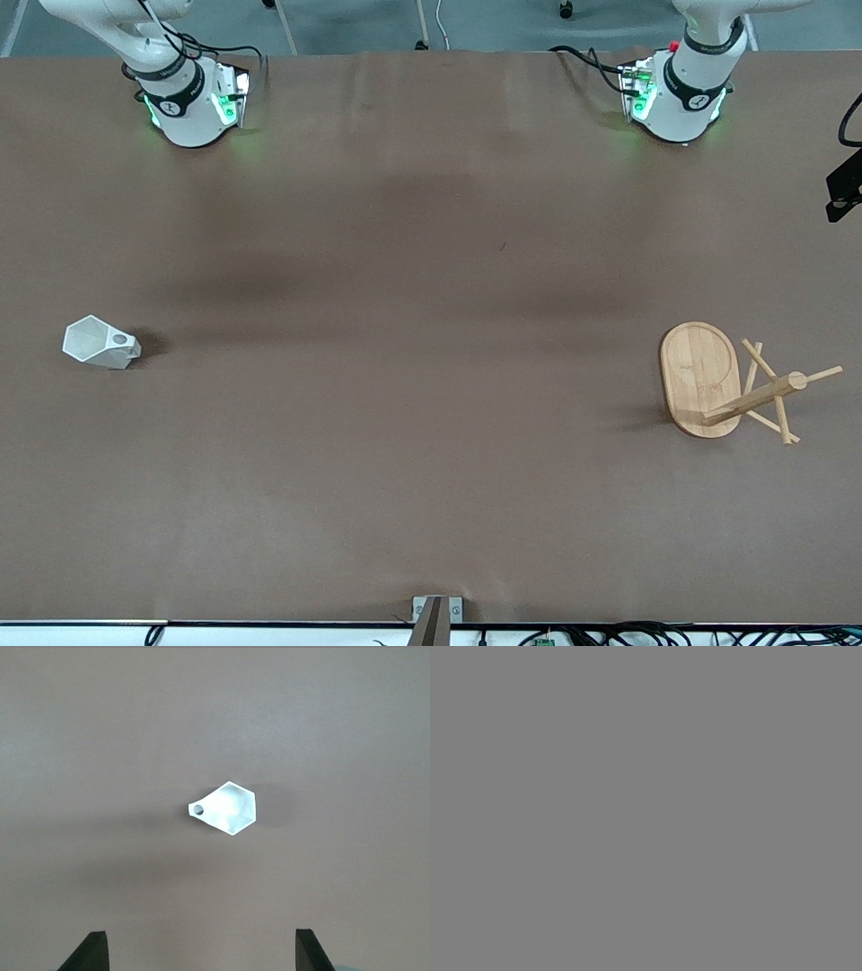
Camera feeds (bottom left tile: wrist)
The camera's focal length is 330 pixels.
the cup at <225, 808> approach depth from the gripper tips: 447 mm
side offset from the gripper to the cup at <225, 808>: 20 mm right
